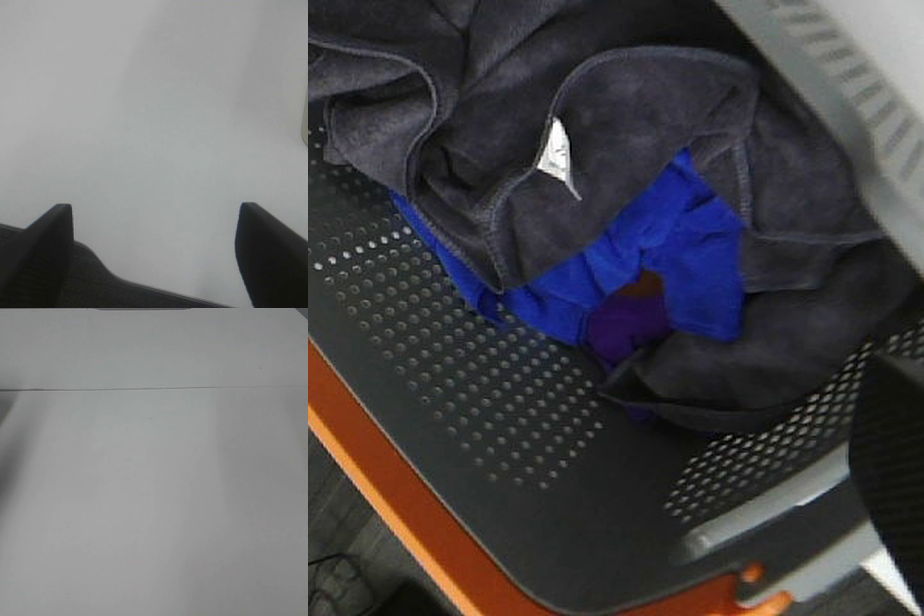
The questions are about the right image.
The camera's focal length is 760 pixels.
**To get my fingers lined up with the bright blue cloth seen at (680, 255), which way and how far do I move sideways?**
right 6.9 centimeters

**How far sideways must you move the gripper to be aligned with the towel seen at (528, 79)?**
left 0.9 centimeters

